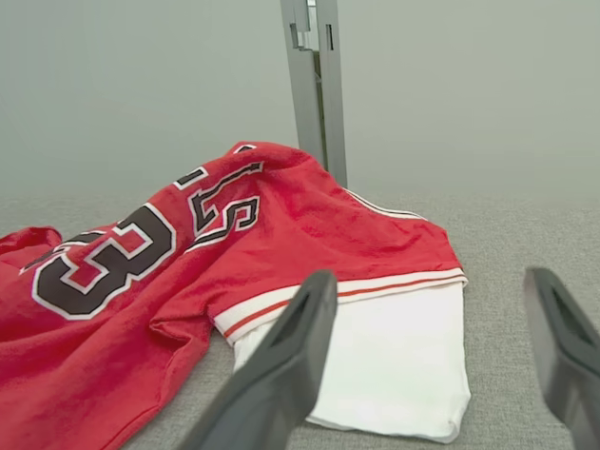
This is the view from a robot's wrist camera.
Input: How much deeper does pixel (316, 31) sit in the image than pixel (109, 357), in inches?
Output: 17.6 in
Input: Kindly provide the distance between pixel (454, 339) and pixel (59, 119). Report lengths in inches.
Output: 32.6 in
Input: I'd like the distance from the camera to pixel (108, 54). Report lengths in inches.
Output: 32.1 in
